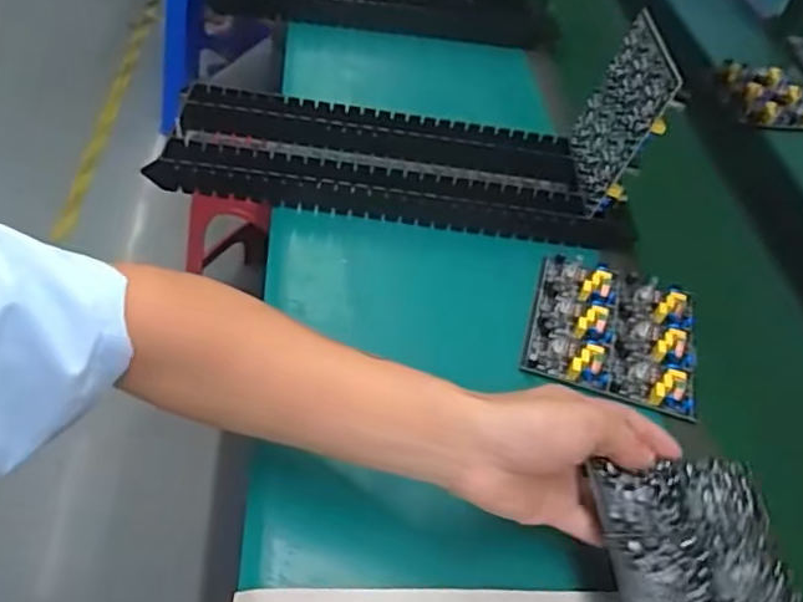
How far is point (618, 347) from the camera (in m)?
0.56
